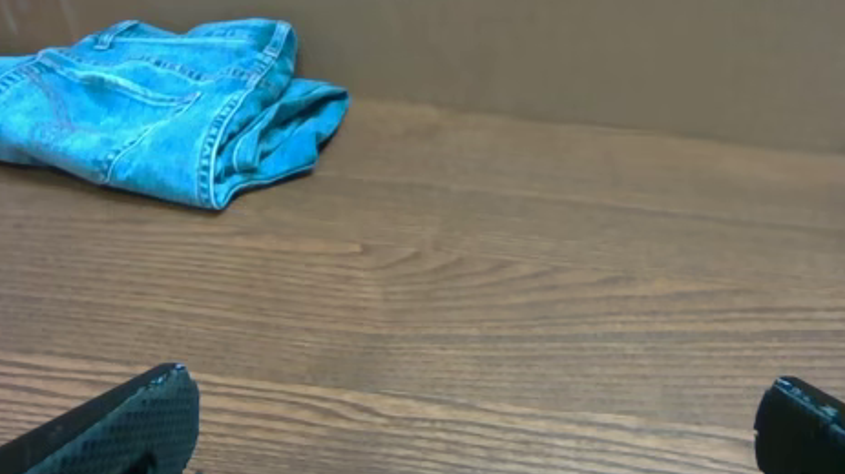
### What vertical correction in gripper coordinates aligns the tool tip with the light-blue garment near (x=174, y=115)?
It's 7.2 cm down.

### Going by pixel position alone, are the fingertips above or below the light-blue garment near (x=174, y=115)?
In the 2D image, the fingertips are below the light-blue garment near (x=174, y=115).

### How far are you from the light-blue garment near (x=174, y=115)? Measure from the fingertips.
My estimate: 42.5 cm.

